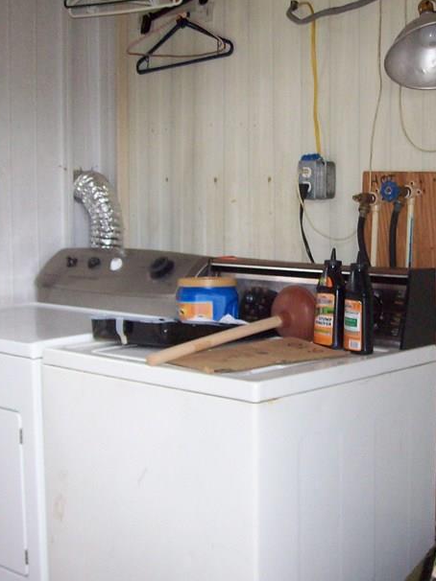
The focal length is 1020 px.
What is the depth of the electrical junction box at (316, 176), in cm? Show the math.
Edges: (315, 152), (315, 200)
Actual size ≈ 13.5 cm
Apparent size = 200 - 152 = 48 px
Depth = focal length * actual size / apparent size = 1020 * 13.5 / 48 = 286.9 cm
